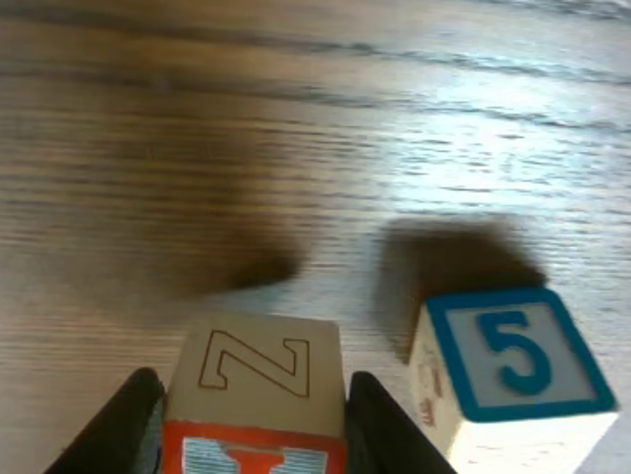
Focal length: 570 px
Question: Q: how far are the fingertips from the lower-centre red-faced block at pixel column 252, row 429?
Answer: 0.5 inches

